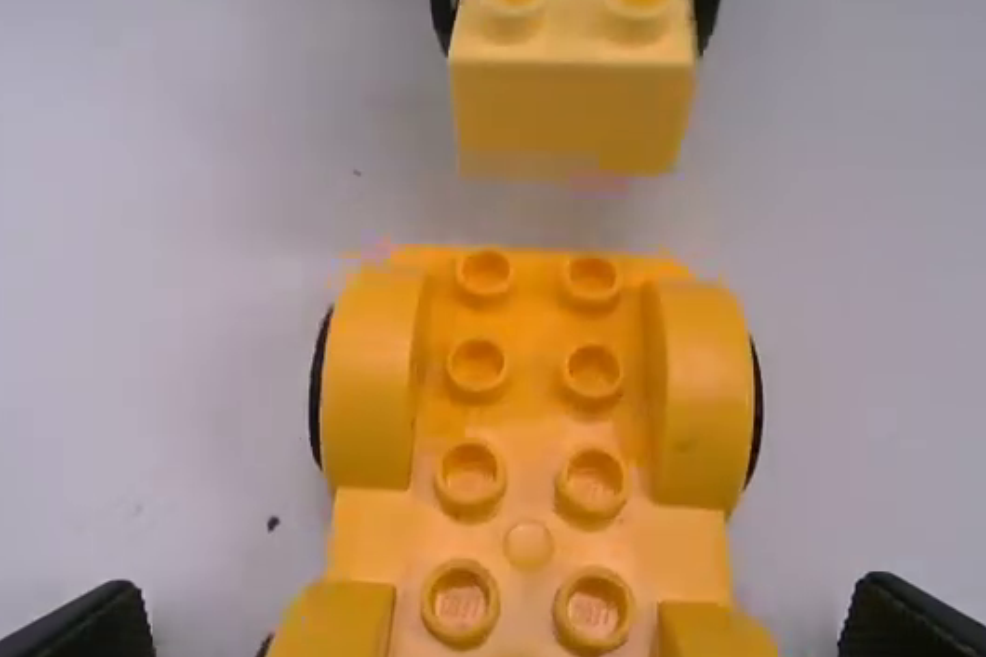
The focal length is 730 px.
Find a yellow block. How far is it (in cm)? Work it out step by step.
Pixel: (573, 40)
Endpoints: (450, 46), (694, 43)
Span in pixels = sqrt((694 - 450)^2 + (46 - 43)^2) = 244 px
True span: about 3.2 cm
Distance from the camera = focal length * true span / span in pixels = 730 * 3.2 / 244 = 9.6 cm
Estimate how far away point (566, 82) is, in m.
0.10
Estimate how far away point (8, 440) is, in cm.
12.1
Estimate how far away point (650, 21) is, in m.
0.09
